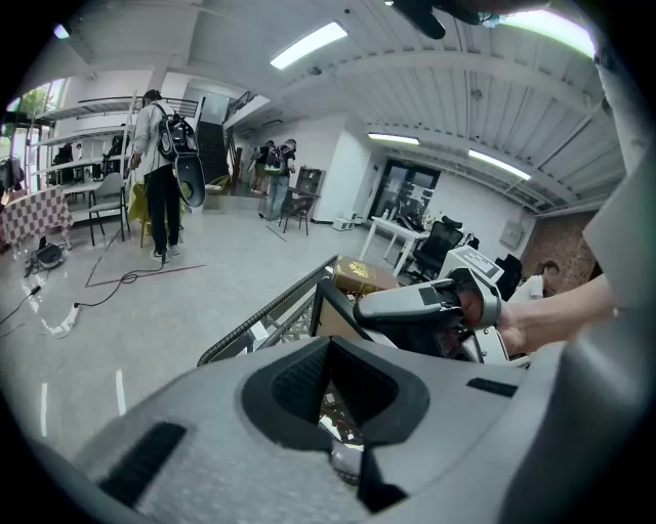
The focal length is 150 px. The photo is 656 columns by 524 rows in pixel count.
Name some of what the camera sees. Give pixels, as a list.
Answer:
- backpack (179, 137)

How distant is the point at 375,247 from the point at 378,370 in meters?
3.59

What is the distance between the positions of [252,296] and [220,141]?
6.71 metres

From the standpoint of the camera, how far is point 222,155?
447.9 cm

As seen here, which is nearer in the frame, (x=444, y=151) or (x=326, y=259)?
(x=326, y=259)

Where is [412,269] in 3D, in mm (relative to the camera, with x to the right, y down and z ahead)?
(1615, 184, 2705)

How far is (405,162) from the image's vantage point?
4109 millimetres

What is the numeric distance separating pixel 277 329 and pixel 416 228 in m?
2.58

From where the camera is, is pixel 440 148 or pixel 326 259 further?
pixel 440 148

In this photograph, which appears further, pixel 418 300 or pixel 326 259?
pixel 326 259

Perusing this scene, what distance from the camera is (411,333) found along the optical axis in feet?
0.43

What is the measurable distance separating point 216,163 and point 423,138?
6.45 m

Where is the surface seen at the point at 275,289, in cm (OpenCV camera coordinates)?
(-45.3, 25.5, 129.9)

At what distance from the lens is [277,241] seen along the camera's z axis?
220.0cm

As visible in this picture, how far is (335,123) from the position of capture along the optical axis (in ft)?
9.67

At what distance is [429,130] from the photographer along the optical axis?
228.9cm

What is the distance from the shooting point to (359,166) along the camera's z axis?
12.688 ft

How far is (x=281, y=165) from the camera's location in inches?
97.77
